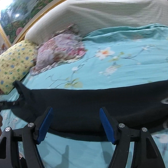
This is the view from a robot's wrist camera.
[request] Which sits further from the lens, the pants @ (91,105) or the spot at (133,54)?
[reply] The farther one is the spot at (133,54).
[request] Which sits further from the lens, the spot at (87,13) or the spot at (42,31)?
[reply] The farther one is the spot at (42,31).
[request] Which sits further from the lens, the spot at (120,132) or the spot at (61,41)?
[reply] The farther one is the spot at (61,41).
[request] Which sits further from the lens, the spot at (48,48) or the spot at (38,45)?
[reply] The farther one is the spot at (38,45).
[request] Tell me how far it is between the spot at (133,54) and the pants @ (91,105).
[reply] My estimate is 27.2 cm.
[request] How far apart are the spot at (48,48) and the spot at (42,31) in real space, point to point?
[reply] Around 19.2 cm.
[request] How far is the spot at (61,41) to the spot at (38,45)?
[reply] They're about 31.9 cm apart.
